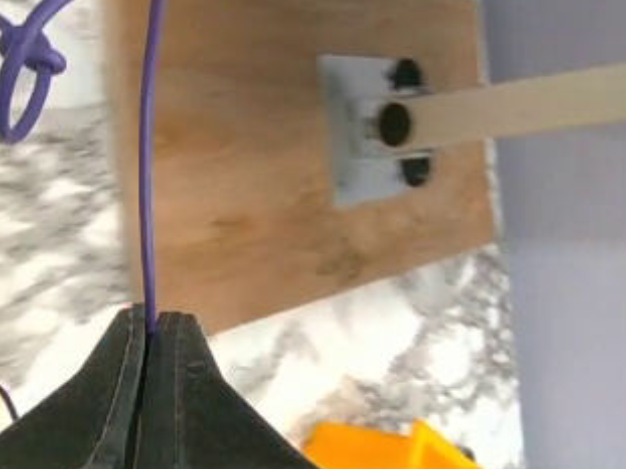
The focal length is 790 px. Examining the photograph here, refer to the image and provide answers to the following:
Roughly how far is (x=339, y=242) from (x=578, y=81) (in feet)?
0.595

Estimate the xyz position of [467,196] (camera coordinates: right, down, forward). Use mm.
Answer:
(131, -33, 710)

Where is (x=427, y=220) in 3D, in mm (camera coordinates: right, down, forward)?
(88, -11, 646)

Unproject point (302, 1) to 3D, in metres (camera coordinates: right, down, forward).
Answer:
(-0.007, -0.148, 0.504)

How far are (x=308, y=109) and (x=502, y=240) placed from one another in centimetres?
36.4

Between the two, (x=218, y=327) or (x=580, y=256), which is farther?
(x=580, y=256)

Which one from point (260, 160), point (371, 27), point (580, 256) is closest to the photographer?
point (260, 160)

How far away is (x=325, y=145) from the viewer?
52.0 cm

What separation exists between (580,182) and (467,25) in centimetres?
19.1

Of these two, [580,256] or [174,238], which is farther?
[580,256]

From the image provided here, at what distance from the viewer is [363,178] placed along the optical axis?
556 millimetres

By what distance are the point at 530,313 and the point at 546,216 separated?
102mm

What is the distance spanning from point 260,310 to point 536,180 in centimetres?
43.6

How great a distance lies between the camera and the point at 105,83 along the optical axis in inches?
15.00

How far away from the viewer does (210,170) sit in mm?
427

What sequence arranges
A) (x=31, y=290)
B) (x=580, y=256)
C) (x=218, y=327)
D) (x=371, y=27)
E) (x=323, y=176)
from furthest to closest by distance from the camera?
1. (x=580, y=256)
2. (x=371, y=27)
3. (x=323, y=176)
4. (x=218, y=327)
5. (x=31, y=290)

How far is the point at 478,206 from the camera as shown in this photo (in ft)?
2.388

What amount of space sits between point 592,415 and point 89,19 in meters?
0.659

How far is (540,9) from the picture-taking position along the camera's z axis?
0.774 m

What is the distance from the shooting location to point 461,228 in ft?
2.305

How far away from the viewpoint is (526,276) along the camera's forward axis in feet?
2.744

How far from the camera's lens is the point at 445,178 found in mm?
674

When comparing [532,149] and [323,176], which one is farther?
[532,149]
